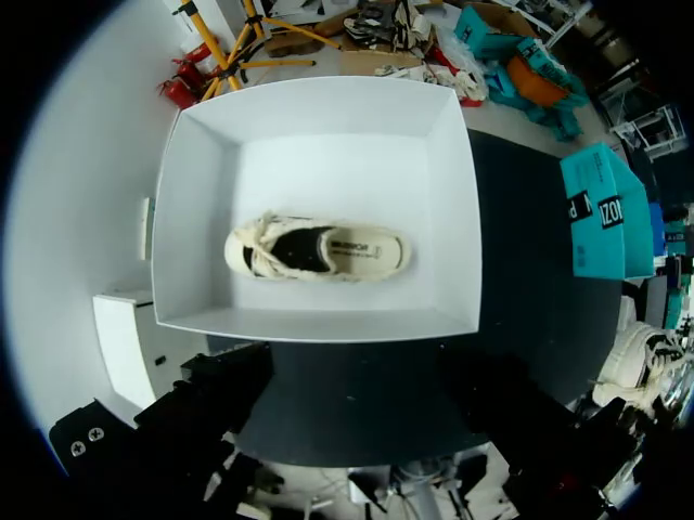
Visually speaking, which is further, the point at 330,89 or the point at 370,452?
the point at 370,452

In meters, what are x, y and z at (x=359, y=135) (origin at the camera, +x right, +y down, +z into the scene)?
(0.010, -0.221, 0.343)

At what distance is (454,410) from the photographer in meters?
0.348

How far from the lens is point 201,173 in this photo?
0.946ft

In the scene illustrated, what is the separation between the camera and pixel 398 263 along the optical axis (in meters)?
0.306

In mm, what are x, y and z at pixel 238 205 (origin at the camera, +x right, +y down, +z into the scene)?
(-195, -103, 342)

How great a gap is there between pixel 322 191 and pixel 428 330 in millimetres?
254

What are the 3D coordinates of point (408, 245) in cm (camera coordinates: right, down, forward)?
(7.4, -2.9, 30.5)

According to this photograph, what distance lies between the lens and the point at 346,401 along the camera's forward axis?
0.346 metres

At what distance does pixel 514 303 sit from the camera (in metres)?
0.350

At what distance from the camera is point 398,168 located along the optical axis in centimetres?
34.4

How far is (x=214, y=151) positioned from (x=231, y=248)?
19.5 cm

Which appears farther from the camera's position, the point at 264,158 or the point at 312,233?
the point at 264,158

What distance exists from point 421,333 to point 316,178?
10.77 inches

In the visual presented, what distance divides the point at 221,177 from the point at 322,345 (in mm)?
341

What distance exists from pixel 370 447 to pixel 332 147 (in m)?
0.559

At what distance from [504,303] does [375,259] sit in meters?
0.260

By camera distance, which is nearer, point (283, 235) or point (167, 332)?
point (283, 235)

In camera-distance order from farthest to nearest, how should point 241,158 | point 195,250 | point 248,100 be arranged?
point 241,158
point 195,250
point 248,100

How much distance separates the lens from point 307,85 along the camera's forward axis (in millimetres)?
216

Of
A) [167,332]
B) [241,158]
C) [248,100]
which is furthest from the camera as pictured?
[167,332]

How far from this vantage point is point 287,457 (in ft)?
1.140

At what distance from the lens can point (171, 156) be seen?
0.695ft
